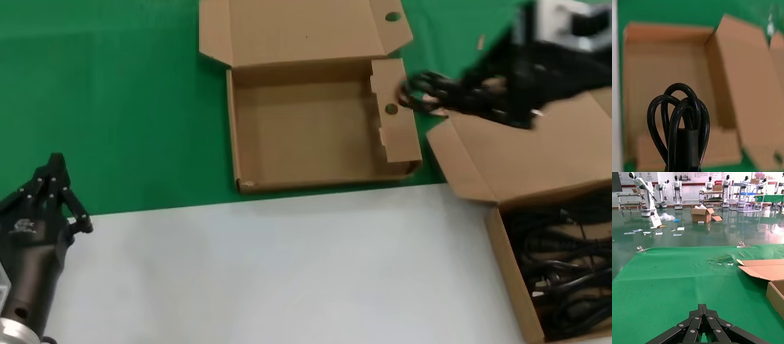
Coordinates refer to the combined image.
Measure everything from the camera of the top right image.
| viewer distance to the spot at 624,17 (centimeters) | 45.0 |
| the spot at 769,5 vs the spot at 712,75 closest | spot at 712,75 |
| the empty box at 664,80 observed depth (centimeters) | 43.0 |
